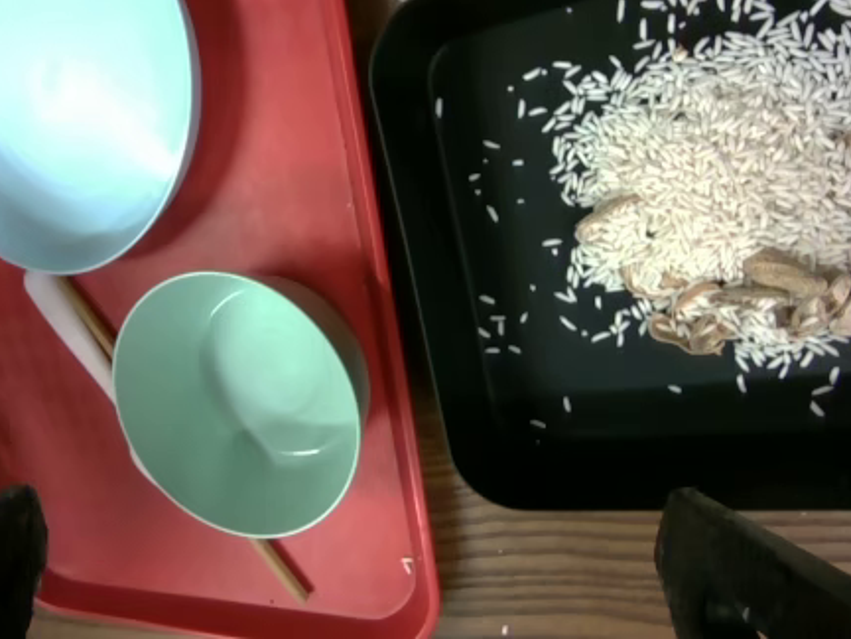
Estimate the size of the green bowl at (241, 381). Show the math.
True size ≈ 11.3 cm
Edge pixels: (222, 529), (253, 280)
Apparent size = √((253 − 222)² + (529 − 280)²) = 251 px
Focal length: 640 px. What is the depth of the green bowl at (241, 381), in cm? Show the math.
Depth = focal length × true size / apparent size = 640 × 11.3 / 251 = 28.8 cm
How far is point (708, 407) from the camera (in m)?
0.240
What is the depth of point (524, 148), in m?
0.243
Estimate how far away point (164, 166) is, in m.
0.302
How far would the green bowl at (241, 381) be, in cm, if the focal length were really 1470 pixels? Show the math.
Depth = focal length × true size / apparent size = 1470 × 11.3 / 251 = 66.2 cm
